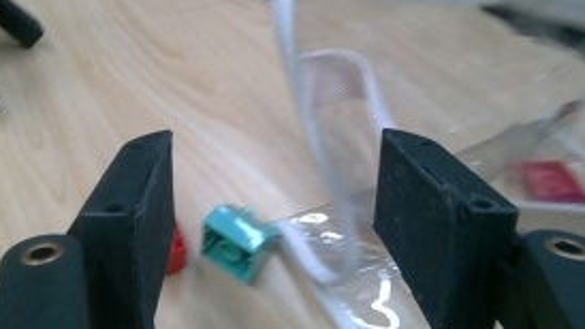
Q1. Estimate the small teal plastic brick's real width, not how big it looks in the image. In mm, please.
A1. 37 mm.

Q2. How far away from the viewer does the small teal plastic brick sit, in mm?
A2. 225 mm.

